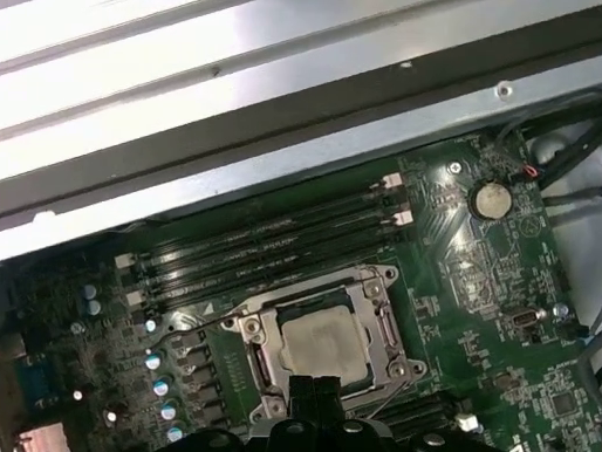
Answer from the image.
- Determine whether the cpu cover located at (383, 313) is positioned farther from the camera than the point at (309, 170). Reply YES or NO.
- YES
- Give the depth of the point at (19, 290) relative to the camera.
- 0.253 meters
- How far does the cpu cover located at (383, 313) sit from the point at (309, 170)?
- 0.158 meters
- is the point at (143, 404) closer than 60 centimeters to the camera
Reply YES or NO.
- YES
